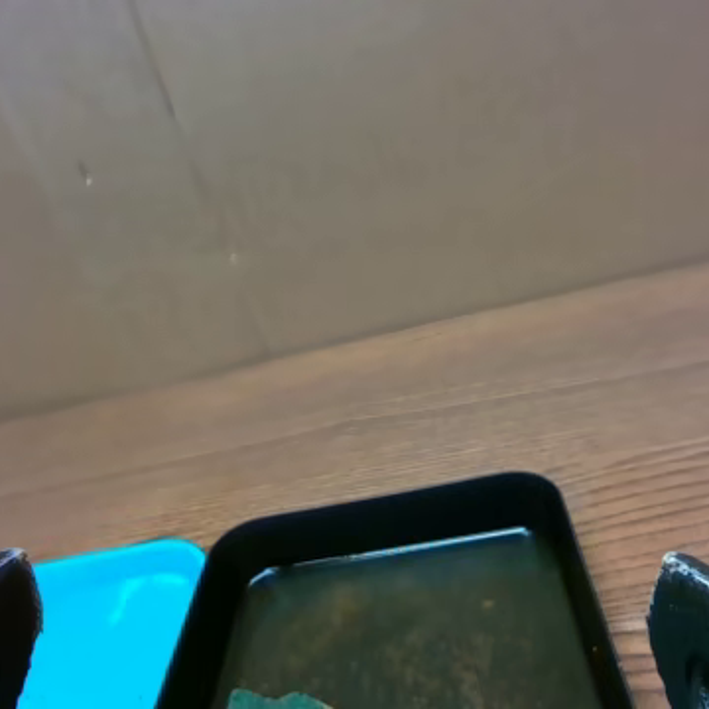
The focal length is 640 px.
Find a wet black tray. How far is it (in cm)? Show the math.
Pixel: (406, 599)
Endpoints: (197, 590), (593, 590)
Size in the image = 593 - 197 = 396 px
Actual size ≈ 19.2 cm
Distance = focal length * actual size / size in the image = 640 * 19.2 / 396 = 31.0 cm
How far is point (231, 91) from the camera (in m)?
0.533
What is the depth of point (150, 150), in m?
0.563
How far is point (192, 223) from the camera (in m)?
0.593
